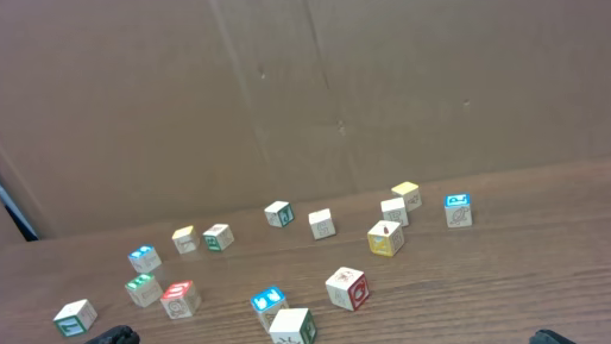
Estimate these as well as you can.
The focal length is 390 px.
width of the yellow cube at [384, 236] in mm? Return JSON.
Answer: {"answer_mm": 41}
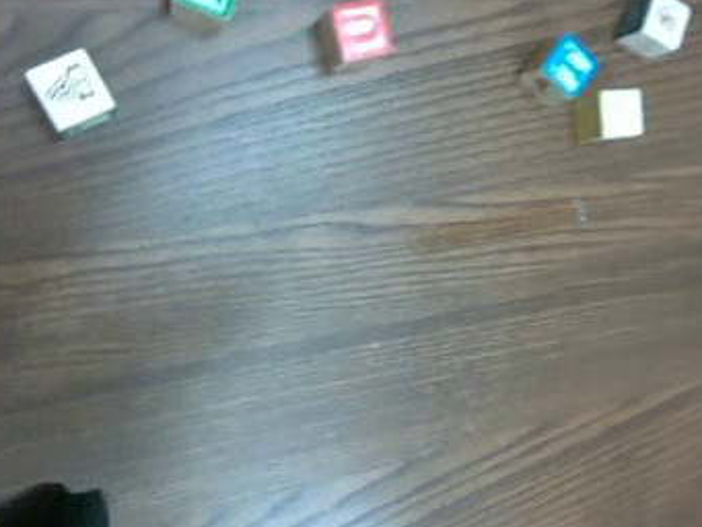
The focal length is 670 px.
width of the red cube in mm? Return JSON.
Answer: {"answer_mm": 41}
